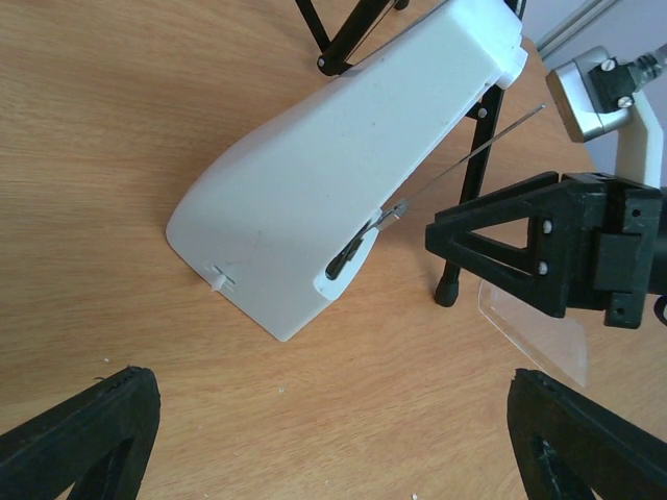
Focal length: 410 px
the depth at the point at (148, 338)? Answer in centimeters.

I'd say 22 centimeters.

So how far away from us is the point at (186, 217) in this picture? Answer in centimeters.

It's about 22 centimeters away.

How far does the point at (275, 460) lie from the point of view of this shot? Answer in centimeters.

23 centimeters.

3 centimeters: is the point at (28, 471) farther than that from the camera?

Yep

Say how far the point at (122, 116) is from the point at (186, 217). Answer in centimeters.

About 10 centimeters apart.

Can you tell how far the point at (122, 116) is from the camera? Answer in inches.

Its depth is about 10 inches.

